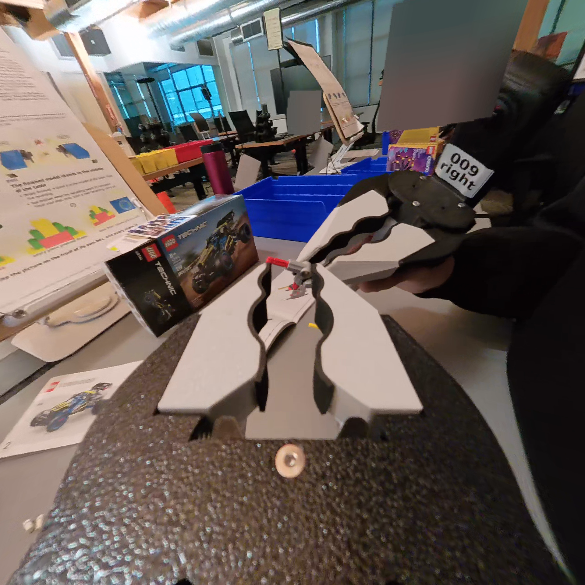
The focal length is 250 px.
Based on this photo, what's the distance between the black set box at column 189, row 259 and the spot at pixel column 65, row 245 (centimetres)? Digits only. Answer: 16.9
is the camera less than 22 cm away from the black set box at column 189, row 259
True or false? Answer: false
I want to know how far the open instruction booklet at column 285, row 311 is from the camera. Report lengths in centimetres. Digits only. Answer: 39.2
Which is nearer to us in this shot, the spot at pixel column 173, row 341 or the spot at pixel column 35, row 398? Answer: spot at pixel column 173, row 341
